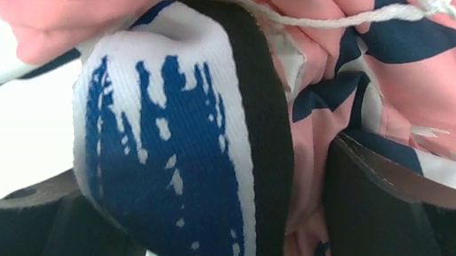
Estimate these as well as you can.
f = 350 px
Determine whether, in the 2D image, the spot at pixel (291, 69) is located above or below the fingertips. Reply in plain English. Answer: In the 2D image, the spot at pixel (291, 69) is above the fingertips.
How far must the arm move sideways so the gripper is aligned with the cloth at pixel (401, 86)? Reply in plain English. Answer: Estimate: 5.4 cm to the right.
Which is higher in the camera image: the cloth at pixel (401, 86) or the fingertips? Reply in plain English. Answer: In the camera image, the cloth at pixel (401, 86) appears higher than the fingertips.
